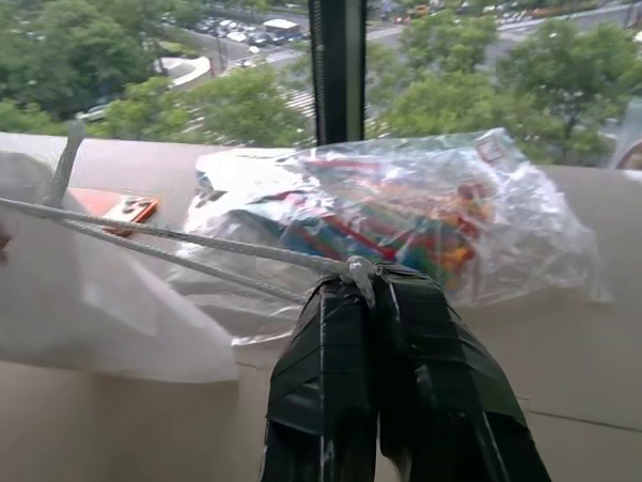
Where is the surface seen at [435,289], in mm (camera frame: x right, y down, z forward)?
(21, 9, 76)

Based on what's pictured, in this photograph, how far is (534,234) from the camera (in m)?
0.351

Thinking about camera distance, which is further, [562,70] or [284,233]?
[562,70]

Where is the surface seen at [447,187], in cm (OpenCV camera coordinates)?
(12.2, -5.2, 40.8)

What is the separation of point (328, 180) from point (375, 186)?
1.94 inches

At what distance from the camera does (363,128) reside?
858 millimetres

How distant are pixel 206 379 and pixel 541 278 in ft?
0.877

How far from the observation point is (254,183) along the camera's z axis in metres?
0.444

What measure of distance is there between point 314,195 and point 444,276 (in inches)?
5.75

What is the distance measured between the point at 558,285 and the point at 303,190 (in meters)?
0.238

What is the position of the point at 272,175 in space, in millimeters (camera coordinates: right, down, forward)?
(-51, -69, 448)

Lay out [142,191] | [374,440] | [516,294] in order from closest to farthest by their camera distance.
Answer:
[374,440] < [516,294] < [142,191]

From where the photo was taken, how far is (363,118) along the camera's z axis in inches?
33.38

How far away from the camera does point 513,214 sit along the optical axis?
1.217 ft

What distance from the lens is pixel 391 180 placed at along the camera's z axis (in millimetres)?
424

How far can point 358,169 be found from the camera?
44.5cm

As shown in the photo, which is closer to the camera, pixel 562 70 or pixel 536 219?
pixel 536 219

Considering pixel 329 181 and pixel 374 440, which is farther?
pixel 329 181

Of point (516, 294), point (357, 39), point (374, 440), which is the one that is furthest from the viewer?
point (357, 39)

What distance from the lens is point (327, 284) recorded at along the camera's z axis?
8.6 cm

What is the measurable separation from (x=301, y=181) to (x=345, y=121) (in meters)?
0.417

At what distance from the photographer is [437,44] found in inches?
36.20

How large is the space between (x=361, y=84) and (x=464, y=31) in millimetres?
292
